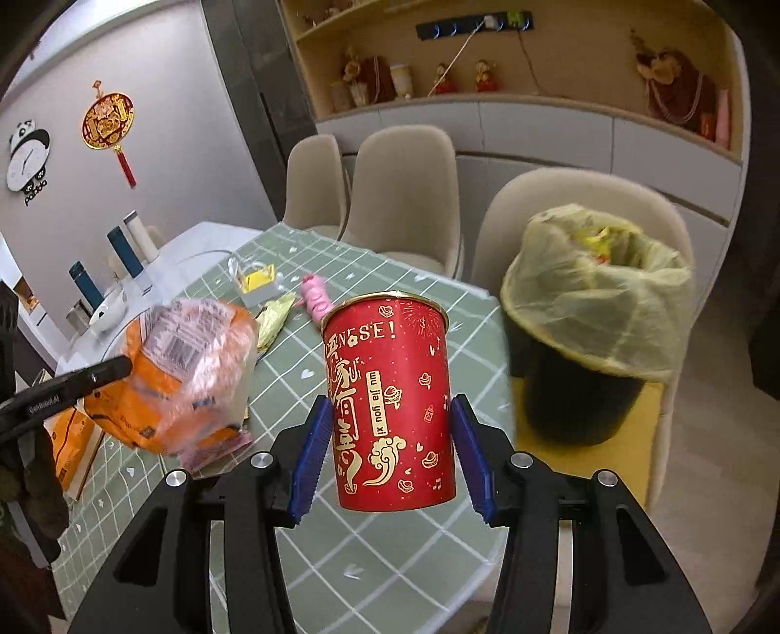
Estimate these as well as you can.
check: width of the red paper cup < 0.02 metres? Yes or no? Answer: No
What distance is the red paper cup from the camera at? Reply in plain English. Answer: The red paper cup sits 0.111 metres from the camera.
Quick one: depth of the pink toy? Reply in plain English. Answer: The pink toy is at a depth of 0.398 metres.
